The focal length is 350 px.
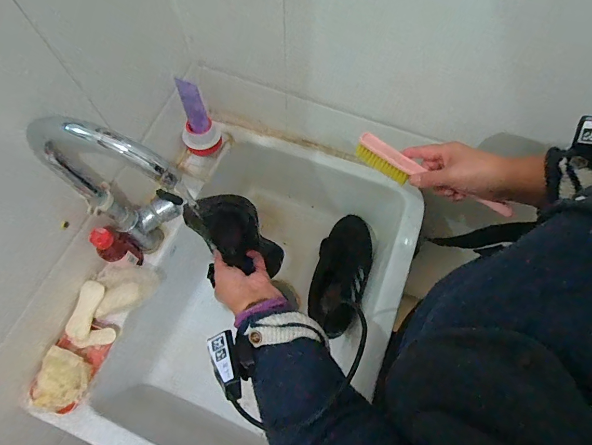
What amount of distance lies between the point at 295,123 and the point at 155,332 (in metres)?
0.490

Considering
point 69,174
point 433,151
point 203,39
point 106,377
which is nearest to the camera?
point 69,174

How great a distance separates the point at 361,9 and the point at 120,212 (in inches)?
17.00

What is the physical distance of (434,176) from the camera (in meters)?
0.470

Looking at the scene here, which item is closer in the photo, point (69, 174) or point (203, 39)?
point (69, 174)

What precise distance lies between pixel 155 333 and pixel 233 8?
1.929 feet

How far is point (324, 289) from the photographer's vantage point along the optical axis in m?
0.678

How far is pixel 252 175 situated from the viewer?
0.797m

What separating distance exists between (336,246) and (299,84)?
1.071ft

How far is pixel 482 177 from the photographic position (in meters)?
0.434

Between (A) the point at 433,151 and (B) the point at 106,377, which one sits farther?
(B) the point at 106,377

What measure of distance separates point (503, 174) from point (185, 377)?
0.645 m

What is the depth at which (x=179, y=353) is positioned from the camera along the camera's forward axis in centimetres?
70.6

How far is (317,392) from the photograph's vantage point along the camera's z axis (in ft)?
1.170

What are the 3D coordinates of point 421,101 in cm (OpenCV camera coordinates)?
(19.0, -18.2, 53.4)

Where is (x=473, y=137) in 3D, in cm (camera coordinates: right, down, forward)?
(27.3, -13.1, 54.5)

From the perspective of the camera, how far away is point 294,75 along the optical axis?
0.569 metres

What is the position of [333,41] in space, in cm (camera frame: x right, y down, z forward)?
(5.3, -25.6, 50.2)

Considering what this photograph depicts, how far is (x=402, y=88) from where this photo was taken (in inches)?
20.79

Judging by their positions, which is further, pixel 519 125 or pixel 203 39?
pixel 203 39

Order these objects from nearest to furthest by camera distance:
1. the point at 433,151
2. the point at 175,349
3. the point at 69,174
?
the point at 69,174 < the point at 433,151 < the point at 175,349

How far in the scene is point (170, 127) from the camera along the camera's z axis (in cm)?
67.0

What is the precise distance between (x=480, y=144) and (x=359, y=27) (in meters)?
0.254
